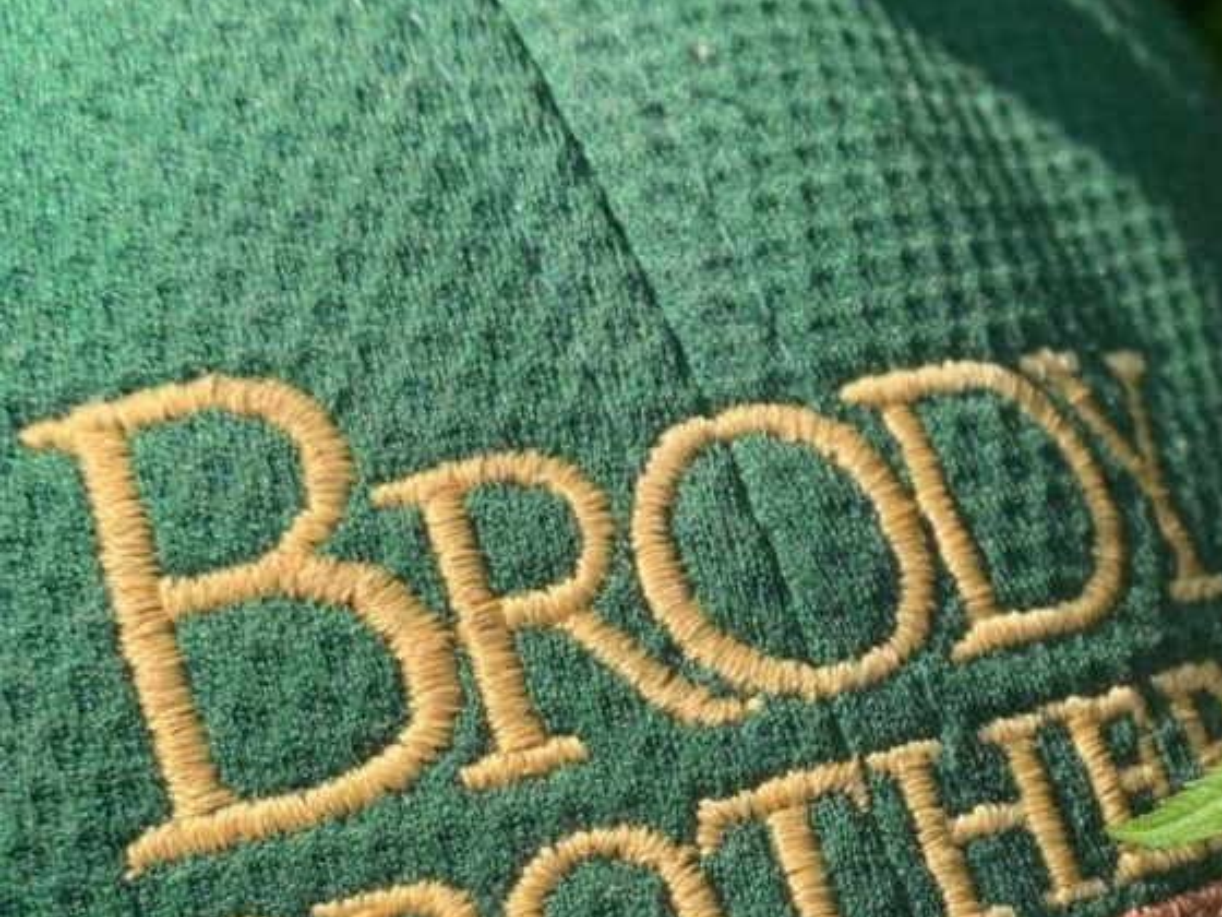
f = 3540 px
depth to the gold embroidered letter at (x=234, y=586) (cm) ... 18.7
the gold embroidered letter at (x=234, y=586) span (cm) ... 2.4
